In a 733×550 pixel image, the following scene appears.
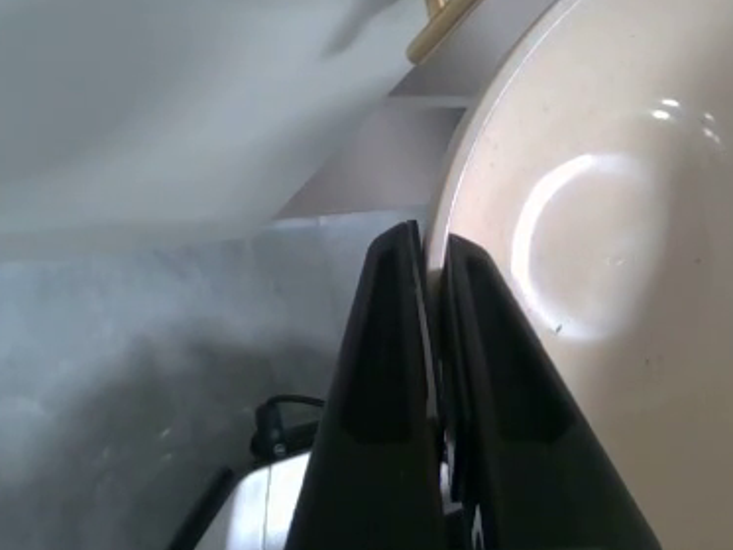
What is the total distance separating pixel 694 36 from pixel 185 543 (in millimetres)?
532

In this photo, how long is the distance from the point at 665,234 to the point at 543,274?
0.119 ft

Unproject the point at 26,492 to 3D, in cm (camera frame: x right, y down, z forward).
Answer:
(-35.9, 23.0, 67.7)

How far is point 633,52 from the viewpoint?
14.3cm

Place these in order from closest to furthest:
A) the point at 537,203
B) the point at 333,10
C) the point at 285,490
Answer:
the point at 537,203 → the point at 333,10 → the point at 285,490

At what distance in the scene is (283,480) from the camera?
1.814 feet

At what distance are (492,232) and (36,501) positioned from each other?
2.290 feet

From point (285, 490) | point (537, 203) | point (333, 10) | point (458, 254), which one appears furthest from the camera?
point (285, 490)

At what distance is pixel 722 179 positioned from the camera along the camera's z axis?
0.166 meters

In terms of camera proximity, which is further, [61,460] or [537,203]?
[61,460]

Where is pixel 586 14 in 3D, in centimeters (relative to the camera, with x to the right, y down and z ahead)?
(4.5, -5.3, 12.9)

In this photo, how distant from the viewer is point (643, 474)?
164 mm

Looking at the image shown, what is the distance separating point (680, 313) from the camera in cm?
17.3

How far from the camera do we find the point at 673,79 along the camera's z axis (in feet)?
0.501

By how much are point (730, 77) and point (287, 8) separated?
198mm

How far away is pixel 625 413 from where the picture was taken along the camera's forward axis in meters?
0.170

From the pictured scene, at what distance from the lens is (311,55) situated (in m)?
0.339

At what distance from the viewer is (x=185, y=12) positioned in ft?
0.908

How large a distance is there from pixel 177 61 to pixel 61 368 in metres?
0.492

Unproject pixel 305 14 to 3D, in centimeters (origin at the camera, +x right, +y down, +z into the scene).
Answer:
(-2.8, -12.1, 29.8)

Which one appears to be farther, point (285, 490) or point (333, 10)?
point (285, 490)

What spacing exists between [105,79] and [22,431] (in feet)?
1.651

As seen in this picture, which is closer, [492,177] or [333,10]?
[492,177]
